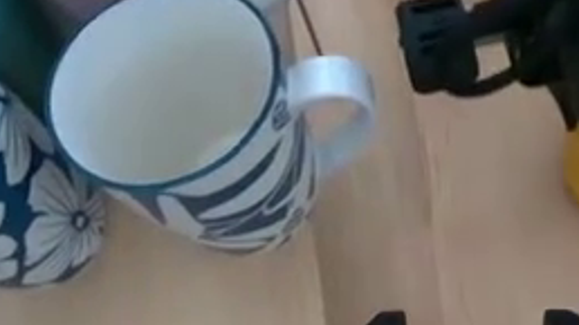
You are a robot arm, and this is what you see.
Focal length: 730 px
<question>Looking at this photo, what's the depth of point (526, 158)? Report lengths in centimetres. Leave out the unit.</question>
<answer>49.1</answer>
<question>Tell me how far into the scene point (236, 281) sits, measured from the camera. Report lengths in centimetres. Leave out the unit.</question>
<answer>35.0</answer>
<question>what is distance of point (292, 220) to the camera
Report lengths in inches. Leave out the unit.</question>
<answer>12.7</answer>
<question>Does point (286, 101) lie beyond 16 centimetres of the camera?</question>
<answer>Yep</answer>
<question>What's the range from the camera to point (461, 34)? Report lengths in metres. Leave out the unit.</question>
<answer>0.329</answer>
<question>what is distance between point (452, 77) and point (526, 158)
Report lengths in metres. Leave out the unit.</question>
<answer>0.179</answer>
